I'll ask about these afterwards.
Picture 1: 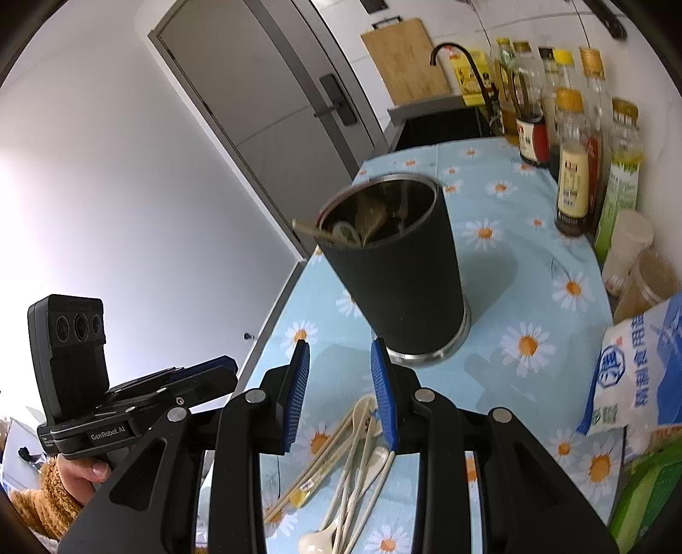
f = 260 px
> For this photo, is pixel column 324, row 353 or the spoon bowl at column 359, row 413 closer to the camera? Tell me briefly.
The spoon bowl at column 359, row 413, I think.
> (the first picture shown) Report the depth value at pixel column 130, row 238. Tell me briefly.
About 97cm.
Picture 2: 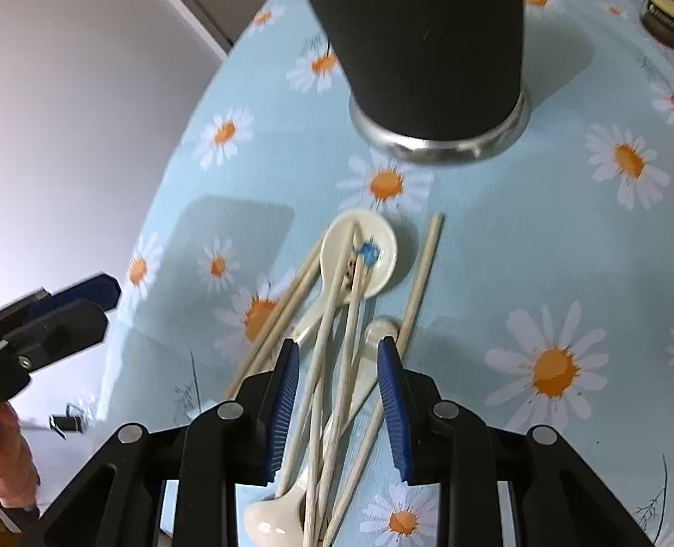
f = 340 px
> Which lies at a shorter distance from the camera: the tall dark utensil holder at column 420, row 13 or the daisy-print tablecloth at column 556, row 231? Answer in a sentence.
The nearer one is the tall dark utensil holder.
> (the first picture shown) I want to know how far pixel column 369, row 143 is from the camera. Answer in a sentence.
The depth is 115cm.
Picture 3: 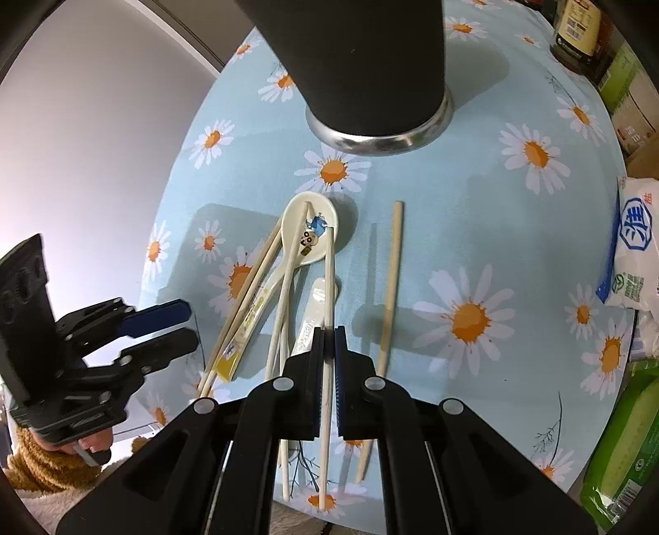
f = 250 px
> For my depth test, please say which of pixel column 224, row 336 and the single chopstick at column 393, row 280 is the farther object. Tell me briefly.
Farther: pixel column 224, row 336
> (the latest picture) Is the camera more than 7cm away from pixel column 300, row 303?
Yes.
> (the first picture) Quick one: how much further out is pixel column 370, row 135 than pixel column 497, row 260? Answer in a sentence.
Pixel column 370, row 135 is farther by 81cm.
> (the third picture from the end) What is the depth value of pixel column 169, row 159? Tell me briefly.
Approximately 112cm.
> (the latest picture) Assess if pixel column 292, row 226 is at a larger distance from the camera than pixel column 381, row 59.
Yes.
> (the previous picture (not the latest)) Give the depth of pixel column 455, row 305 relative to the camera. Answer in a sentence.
It's roughly 15cm from the lens.
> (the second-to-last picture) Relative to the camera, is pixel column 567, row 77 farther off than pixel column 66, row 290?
Yes.
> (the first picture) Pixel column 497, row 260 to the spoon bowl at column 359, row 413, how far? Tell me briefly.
About 25cm.
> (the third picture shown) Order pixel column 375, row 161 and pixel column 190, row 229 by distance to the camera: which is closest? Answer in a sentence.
That's pixel column 375, row 161.
